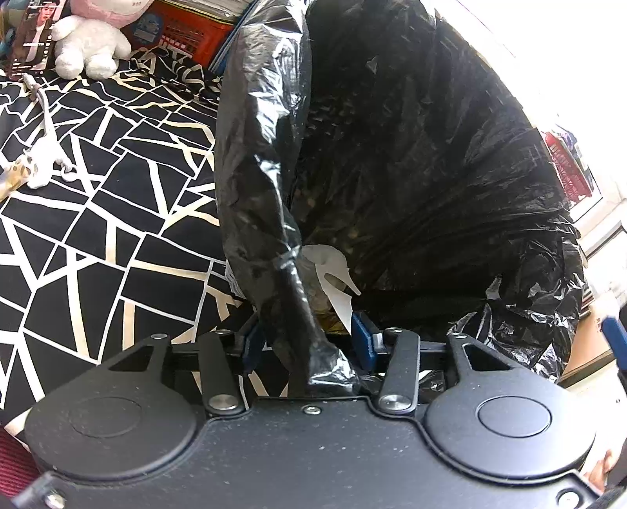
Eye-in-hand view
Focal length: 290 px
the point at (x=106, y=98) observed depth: 304 millimetres
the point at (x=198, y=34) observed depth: 409 millimetres
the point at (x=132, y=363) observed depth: 75 millimetres
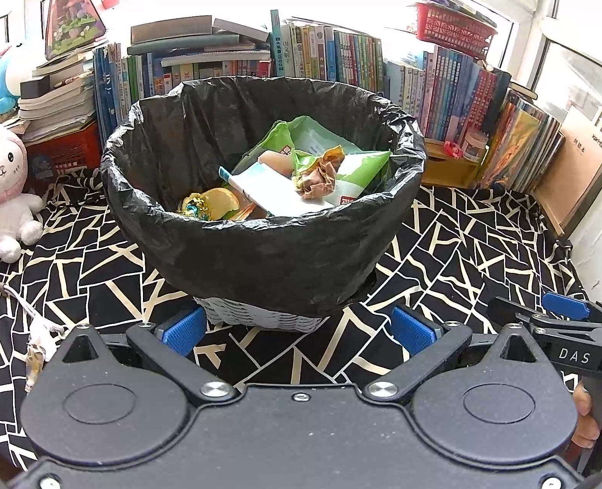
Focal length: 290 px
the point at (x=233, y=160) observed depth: 370 millimetres
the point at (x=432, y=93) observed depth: 492 millimetres
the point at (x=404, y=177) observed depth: 162 millimetres
